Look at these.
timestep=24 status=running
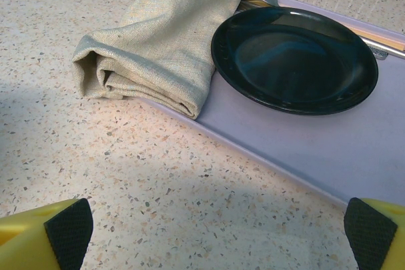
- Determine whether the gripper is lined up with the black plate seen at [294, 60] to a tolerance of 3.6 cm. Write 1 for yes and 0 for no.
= 0
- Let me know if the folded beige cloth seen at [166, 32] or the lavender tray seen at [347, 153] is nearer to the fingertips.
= lavender tray
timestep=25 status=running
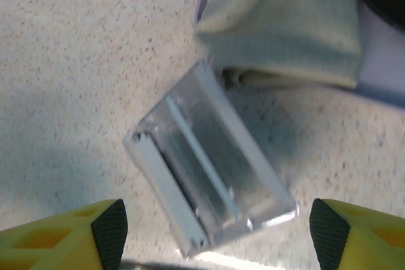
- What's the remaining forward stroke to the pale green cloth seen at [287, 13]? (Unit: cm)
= 11.9
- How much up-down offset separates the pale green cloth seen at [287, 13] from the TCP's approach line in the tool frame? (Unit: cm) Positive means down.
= -5.7
